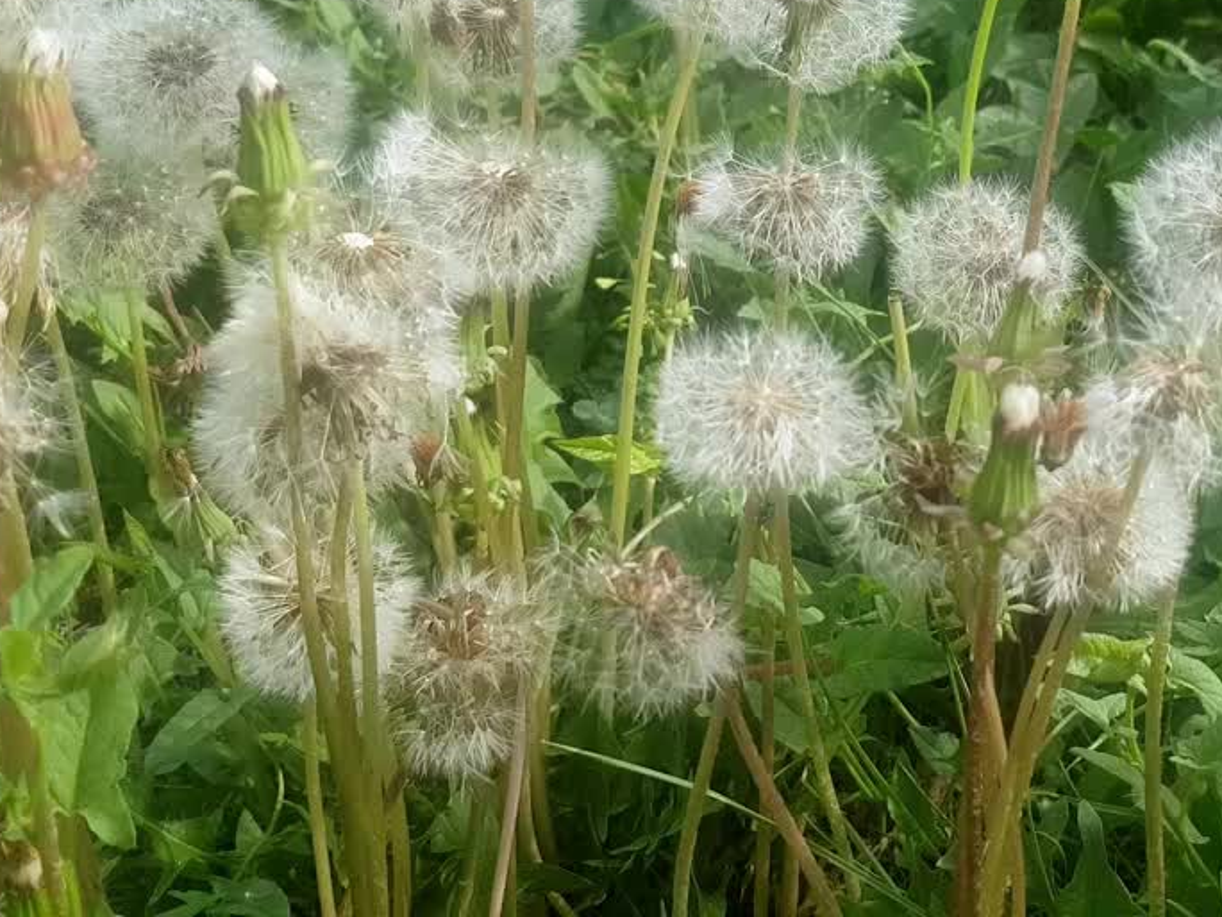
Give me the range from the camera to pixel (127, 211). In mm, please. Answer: 583 millimetres.
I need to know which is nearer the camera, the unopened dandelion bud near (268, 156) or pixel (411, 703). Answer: The unopened dandelion bud near (268, 156).
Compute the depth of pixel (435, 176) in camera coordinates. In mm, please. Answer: 562 millimetres.
